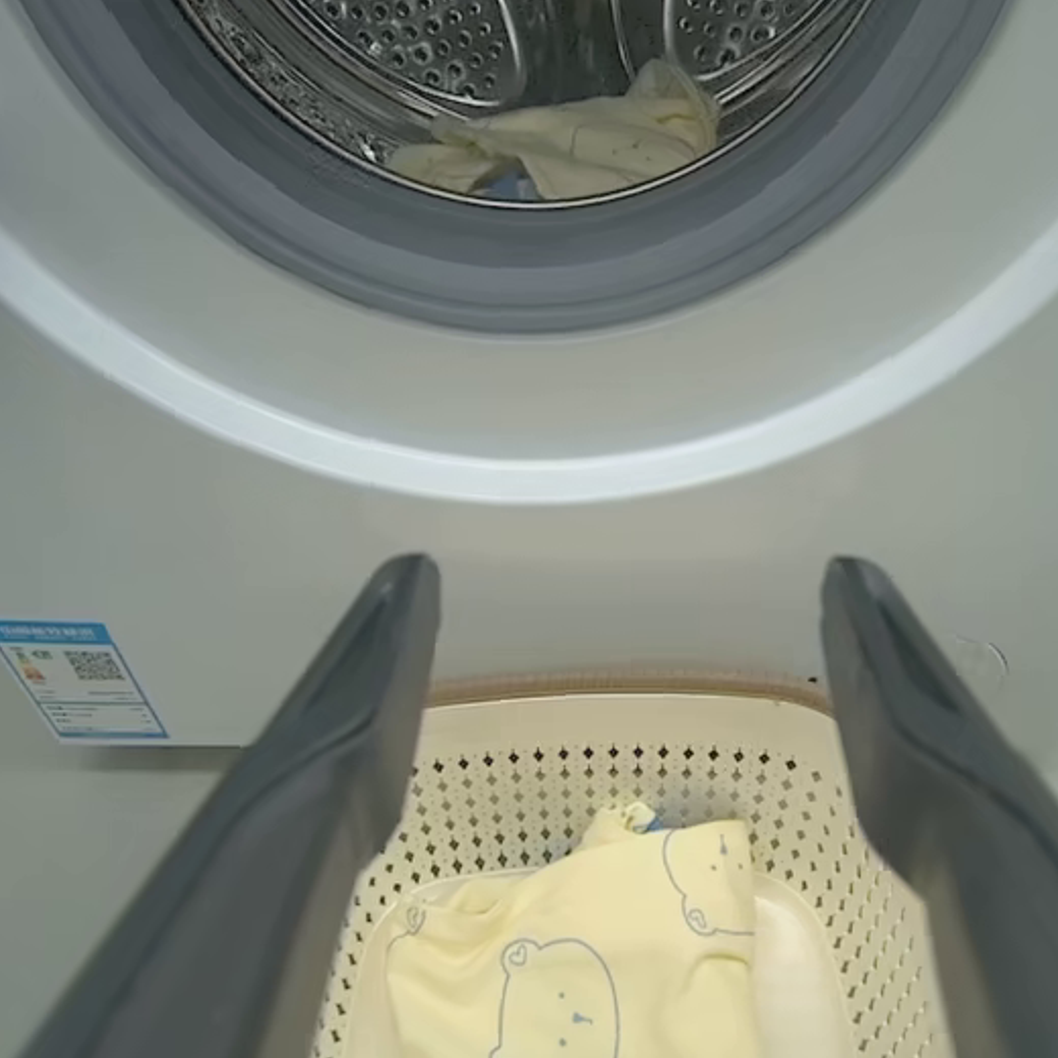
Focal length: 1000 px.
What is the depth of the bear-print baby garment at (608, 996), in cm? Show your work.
True size ≈ 17.5 cm
Edges: (394, 1012), (749, 987)
Size in the image = √((749 - 394)² + (1012 - 987)²) = 356 px
Distance = focal length × true size / size in the image = 1000 × 17.5 / 356 = 49.2 cm
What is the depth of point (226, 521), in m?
0.46
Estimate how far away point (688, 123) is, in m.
0.57
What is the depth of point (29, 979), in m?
0.51
